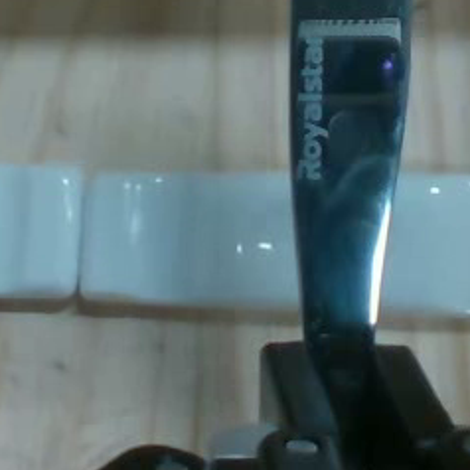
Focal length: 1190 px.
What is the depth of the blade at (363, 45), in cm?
16.6
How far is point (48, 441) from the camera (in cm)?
28.8
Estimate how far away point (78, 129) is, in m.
0.304
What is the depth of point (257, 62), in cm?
30.1
